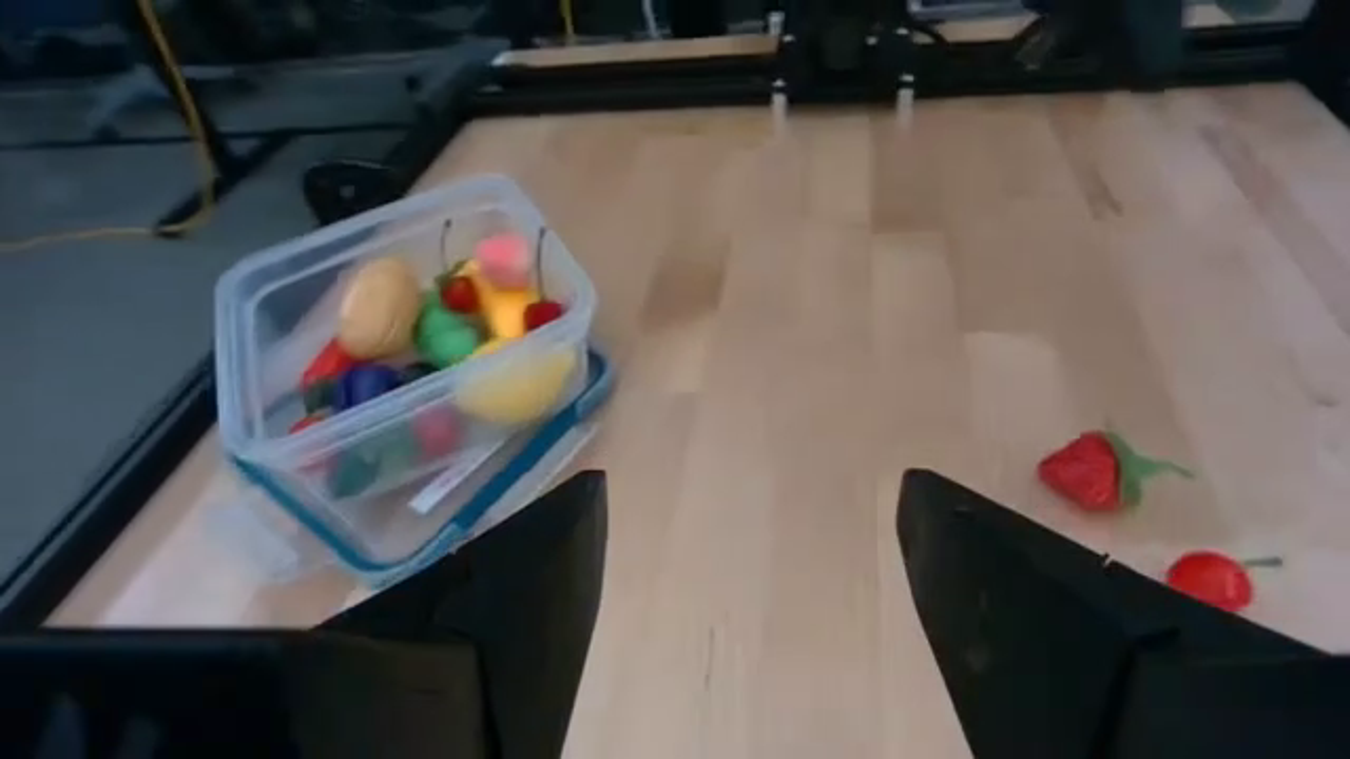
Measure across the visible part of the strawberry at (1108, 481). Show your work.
Actual span: about 3.1 cm
Edges: (1093, 511), (1128, 444)
Span in pixels = sqrt((1128 - 1093)^2 + (511 - 444)^2) = 76 px
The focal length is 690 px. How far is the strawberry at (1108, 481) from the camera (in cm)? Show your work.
Distance from the camera = focal length * actual span / span in pixels = 690 * 3.1 / 76 = 28.1 cm
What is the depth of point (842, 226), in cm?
46.3
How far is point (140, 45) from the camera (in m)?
2.206
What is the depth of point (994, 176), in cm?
48.5
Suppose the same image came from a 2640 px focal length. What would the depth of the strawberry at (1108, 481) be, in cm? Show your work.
Distance from the camera = focal length * actual span / span in pixels = 2640 * 3.1 / 76 = 107.7 cm
